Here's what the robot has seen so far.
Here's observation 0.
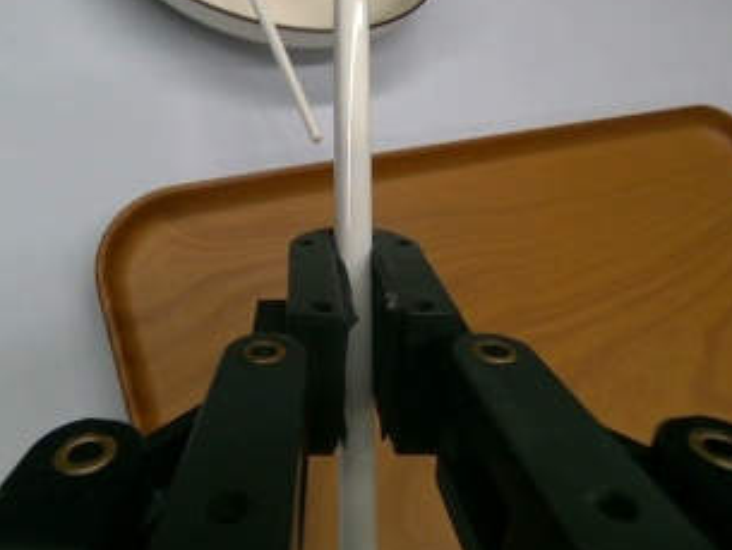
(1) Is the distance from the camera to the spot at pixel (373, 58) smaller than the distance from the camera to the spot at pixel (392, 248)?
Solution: no
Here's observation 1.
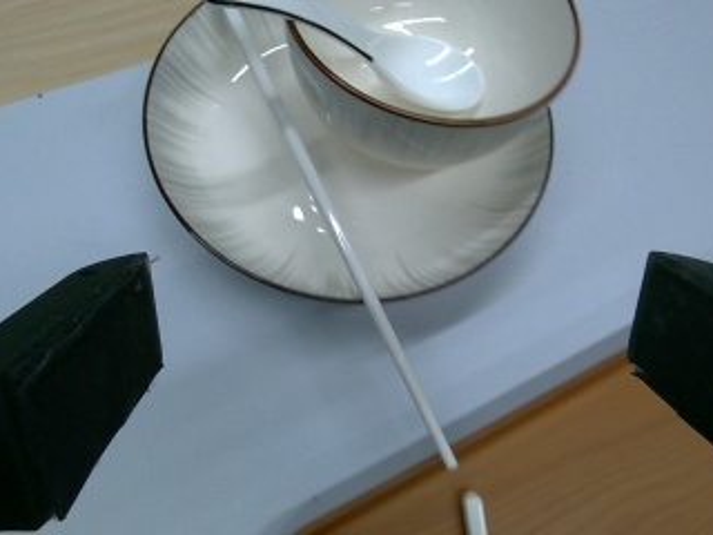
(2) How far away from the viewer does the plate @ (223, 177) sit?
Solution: The camera is 22.0 cm from the plate @ (223, 177).
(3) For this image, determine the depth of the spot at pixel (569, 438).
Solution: Close to 19.9 cm.
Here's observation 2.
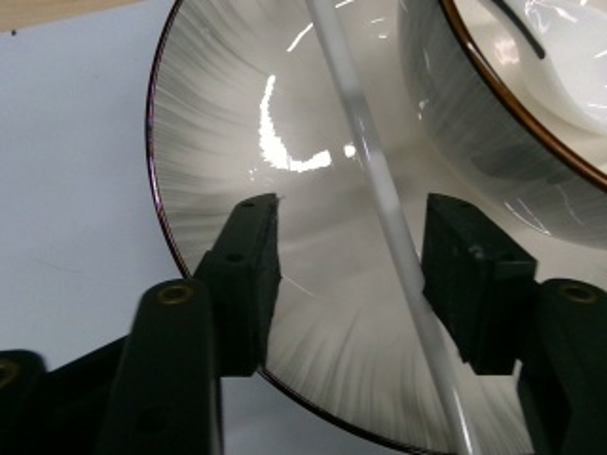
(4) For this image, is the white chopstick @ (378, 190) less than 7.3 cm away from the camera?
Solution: no
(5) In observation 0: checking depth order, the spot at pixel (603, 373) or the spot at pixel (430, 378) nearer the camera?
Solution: The spot at pixel (430, 378) sits closer.
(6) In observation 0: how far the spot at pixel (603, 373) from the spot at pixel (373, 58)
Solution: About 18.6 cm apart.
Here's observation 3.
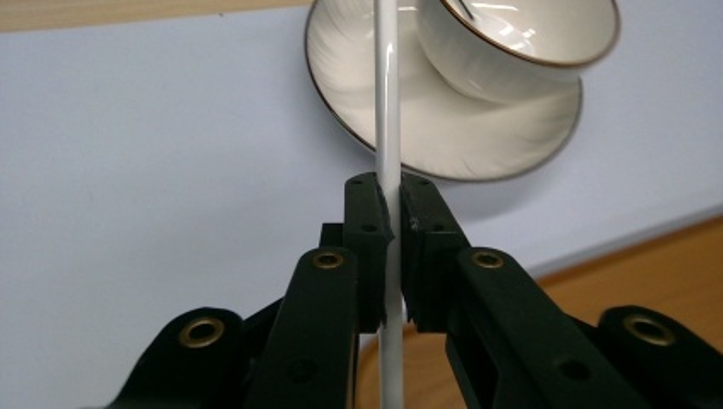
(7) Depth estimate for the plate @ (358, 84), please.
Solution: Around 24.1 cm.
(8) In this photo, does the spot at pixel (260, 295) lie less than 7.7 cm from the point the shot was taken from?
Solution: no
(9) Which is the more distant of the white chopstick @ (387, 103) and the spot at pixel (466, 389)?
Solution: That's the white chopstick @ (387, 103).
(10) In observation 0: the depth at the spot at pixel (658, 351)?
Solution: Somewhere near 24.6 cm.
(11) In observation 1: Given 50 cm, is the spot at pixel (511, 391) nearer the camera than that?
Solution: yes
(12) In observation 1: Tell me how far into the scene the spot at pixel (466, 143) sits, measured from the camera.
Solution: Depth: 17.7 cm.
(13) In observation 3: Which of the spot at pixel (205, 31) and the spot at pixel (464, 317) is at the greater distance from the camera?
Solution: My answer is the spot at pixel (205, 31).
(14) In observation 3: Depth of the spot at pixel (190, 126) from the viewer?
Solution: It's about 21.9 cm away.
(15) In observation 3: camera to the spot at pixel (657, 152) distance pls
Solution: Around 26.9 cm.
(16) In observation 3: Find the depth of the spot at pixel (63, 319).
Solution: Maybe 17.2 cm.
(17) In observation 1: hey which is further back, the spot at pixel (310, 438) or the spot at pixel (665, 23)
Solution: The spot at pixel (665, 23) is the farther one.
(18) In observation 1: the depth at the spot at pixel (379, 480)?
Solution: Roughly 19.1 cm.
